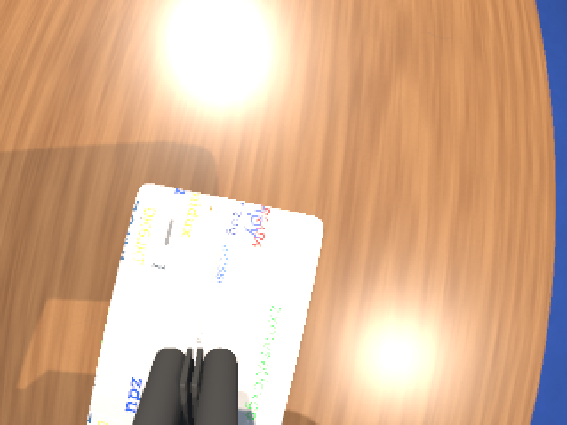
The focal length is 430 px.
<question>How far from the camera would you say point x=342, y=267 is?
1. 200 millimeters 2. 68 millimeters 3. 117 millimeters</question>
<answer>3</answer>
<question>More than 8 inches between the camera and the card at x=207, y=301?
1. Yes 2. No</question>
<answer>2</answer>
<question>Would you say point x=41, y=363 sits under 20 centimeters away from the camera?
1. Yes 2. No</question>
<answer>1</answer>
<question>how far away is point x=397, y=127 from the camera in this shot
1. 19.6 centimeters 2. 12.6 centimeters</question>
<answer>2</answer>
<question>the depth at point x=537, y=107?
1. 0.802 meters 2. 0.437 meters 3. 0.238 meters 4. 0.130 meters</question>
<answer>4</answer>
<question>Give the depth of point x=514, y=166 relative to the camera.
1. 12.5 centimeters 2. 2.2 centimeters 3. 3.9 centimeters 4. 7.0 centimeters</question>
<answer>1</answer>
